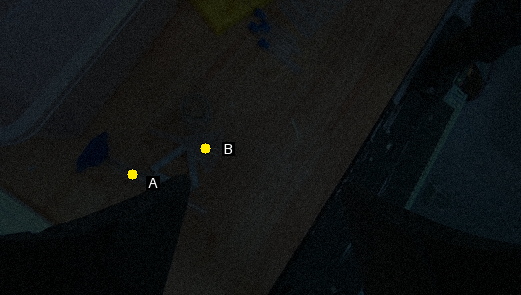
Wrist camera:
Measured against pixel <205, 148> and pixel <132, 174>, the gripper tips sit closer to pixel <205, 148>.
